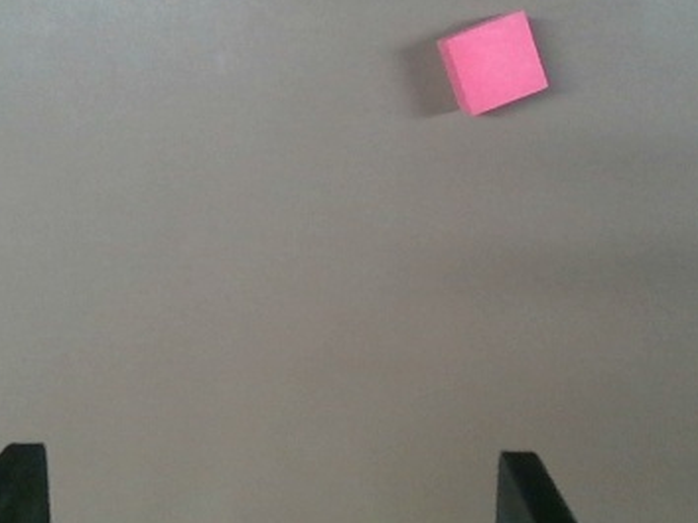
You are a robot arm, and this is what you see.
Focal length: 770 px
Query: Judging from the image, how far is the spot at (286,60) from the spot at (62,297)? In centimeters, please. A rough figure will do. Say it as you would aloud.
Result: twenty-eight centimetres
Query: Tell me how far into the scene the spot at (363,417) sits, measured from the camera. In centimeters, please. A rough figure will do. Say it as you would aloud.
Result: sixty-nine centimetres
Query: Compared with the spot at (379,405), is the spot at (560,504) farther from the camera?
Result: no
